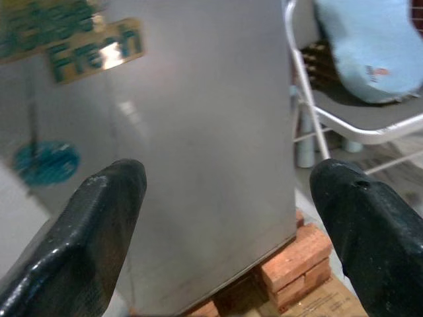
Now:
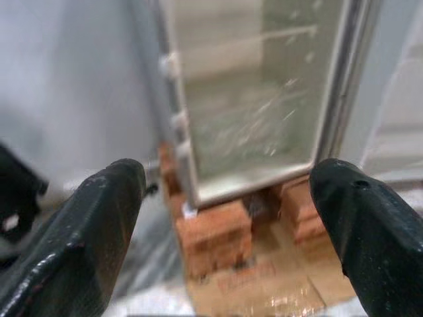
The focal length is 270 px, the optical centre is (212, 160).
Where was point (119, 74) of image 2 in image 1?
hidden
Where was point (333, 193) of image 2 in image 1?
on the gripper
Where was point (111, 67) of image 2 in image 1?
hidden
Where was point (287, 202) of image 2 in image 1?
[259, 272]
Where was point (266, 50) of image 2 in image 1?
hidden
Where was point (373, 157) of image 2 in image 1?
hidden
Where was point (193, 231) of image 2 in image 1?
out of view
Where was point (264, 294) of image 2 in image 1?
out of view
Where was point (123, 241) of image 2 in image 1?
on the gripper
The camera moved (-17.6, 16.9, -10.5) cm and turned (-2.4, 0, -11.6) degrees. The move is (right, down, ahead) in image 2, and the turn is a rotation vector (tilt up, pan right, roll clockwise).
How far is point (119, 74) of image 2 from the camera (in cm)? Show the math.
In image 1: hidden, so can't triangulate
Depth ≈ 90.7 cm
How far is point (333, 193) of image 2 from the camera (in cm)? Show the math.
In image 1: it moves with the camera, so can't triangulate
Depth ≈ 8.4 cm
